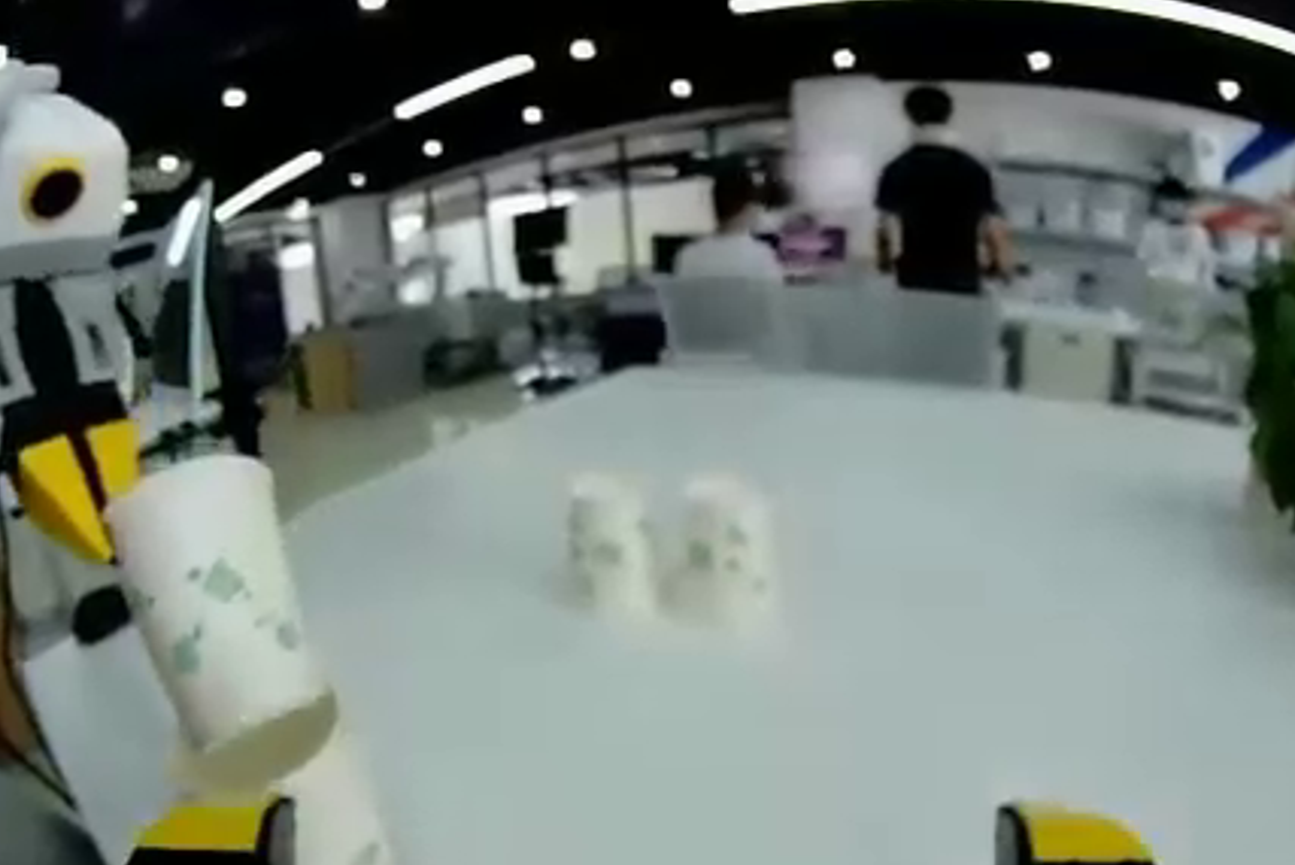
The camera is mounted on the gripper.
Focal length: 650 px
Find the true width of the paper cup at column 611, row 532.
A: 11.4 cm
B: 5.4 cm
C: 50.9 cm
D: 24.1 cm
B

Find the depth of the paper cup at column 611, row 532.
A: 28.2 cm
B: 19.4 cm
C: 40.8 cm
C

